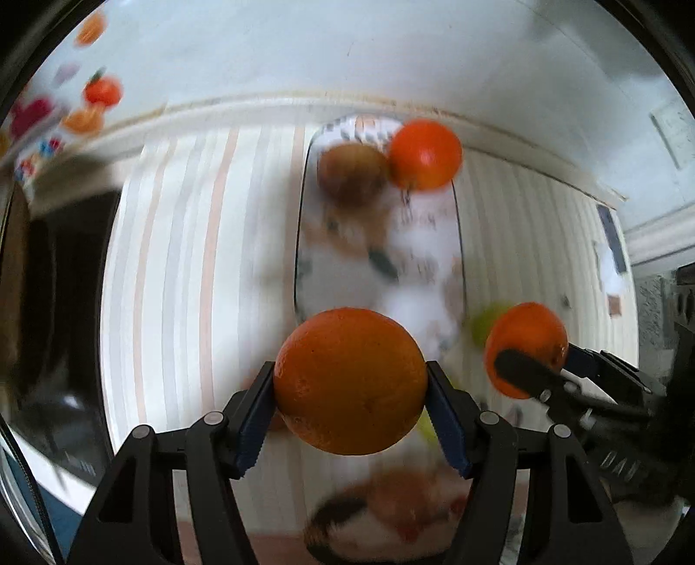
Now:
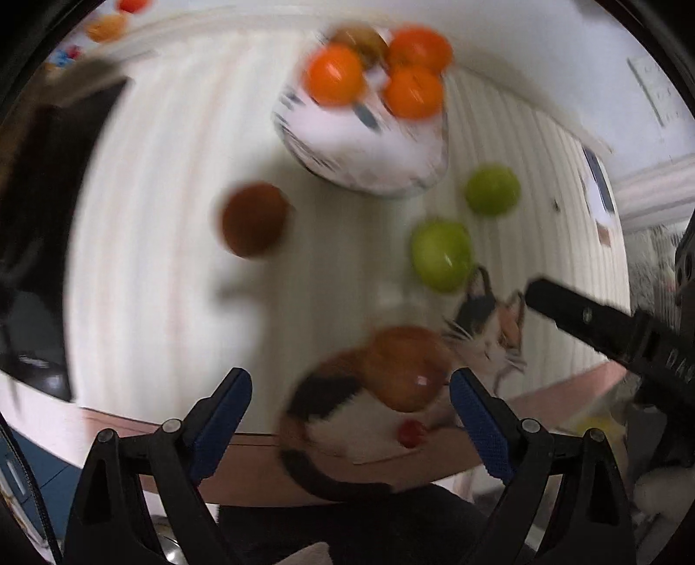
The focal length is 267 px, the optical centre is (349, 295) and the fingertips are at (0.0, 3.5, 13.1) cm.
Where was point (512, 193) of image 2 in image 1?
[520, 315]
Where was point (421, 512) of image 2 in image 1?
out of view
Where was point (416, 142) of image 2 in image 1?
[431, 280]
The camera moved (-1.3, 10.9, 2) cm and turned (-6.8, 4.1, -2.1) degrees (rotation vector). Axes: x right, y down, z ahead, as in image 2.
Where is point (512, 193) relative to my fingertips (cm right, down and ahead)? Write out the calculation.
In image 1: (520, 315)
Lens distortion: too large to triangulate
Depth by eye ~ 19.6 cm
Right of the camera ~ 14.8 cm
Down from the camera ~ -9.3 cm
Offset = (right, down, depth) - fingertips = (14.8, -9.3, 19.6) - (0.0, 3.5, 13.1) = (14.8, -12.8, 6.5) cm
Is that point where the fingertips would close? no
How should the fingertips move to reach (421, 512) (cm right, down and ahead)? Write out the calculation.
In image 1: out of view, so can't triangulate
Depth by eye ~ 19.1 cm
Right of the camera ~ 7.2 cm
Down from the camera ~ 21.4 cm
Offset = (right, down, depth) - fingertips = (7.2, 21.4, 19.1) - (0.0, 3.5, 13.1) = (7.2, 17.9, 6.0) cm
Is that point where the fingertips would close? no
